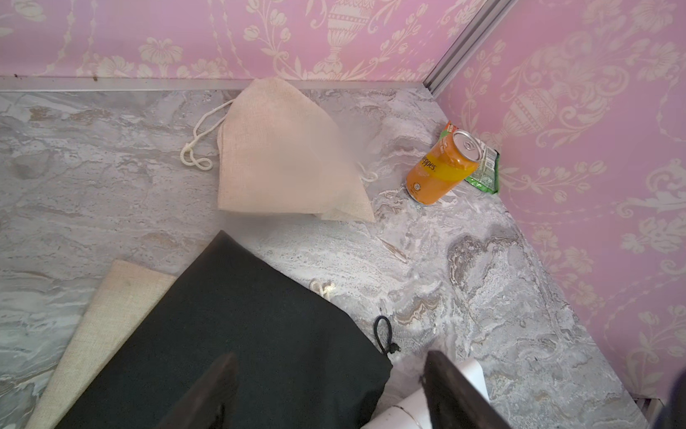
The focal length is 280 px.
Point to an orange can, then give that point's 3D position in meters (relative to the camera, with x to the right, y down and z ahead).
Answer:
(442, 166), at (0.144, -0.066, 0.414)

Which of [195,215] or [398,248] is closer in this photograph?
[195,215]

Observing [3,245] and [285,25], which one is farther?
[285,25]

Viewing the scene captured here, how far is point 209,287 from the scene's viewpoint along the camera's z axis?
0.926 feet

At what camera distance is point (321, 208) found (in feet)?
1.081

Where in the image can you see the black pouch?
(217, 351)

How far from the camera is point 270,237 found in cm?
34.5

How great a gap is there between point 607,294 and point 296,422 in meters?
0.619

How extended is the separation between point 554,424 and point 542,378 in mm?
52

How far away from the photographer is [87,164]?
11.43 inches

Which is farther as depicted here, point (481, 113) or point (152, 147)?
point (481, 113)

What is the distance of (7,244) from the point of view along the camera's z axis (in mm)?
236

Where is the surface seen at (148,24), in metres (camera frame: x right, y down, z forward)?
(-0.241, -0.220, 0.329)

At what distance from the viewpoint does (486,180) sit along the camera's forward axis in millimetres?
575

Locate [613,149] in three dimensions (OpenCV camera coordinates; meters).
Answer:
(0.468, -0.106, 0.502)

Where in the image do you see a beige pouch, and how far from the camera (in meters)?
(109, 315), 0.242 meters

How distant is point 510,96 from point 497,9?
0.163 m

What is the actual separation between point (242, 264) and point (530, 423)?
42.6cm

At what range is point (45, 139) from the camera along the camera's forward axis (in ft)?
0.926

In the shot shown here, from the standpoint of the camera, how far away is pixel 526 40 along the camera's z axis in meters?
0.561
